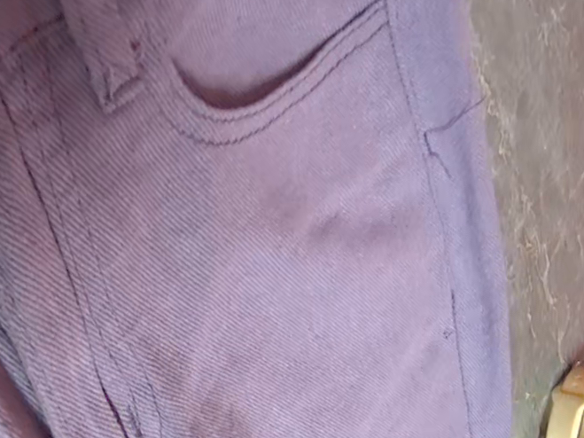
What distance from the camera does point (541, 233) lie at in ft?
1.292

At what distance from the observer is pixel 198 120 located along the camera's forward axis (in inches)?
7.09

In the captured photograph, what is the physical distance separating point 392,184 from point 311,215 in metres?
0.051

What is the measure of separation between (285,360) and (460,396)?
153mm

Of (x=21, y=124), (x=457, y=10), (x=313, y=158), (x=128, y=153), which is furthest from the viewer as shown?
(x=457, y=10)

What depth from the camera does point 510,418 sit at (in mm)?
408

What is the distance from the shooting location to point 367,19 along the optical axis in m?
0.237

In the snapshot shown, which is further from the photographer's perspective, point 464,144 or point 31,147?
point 464,144

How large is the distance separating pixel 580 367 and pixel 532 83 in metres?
0.198

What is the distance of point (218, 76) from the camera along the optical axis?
0.603ft

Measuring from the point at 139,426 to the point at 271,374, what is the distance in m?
0.061

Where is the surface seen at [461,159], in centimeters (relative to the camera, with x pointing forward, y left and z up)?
(30.8, -6.7, 2.3)

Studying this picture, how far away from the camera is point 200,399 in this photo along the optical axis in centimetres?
19.6

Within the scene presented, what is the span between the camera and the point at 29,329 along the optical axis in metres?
0.145

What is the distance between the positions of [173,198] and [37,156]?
45 mm

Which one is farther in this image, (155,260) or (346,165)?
(346,165)

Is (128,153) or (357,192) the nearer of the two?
(128,153)

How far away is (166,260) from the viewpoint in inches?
7.01

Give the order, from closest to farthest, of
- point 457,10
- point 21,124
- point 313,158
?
1. point 21,124
2. point 313,158
3. point 457,10

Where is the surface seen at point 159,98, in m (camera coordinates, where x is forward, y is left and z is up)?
(0.168, 0.037, 0.032)

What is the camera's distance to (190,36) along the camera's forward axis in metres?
0.174

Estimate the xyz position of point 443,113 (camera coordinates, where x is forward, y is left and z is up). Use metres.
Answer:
(0.290, -0.056, 0.039)

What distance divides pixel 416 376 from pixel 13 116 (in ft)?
0.757
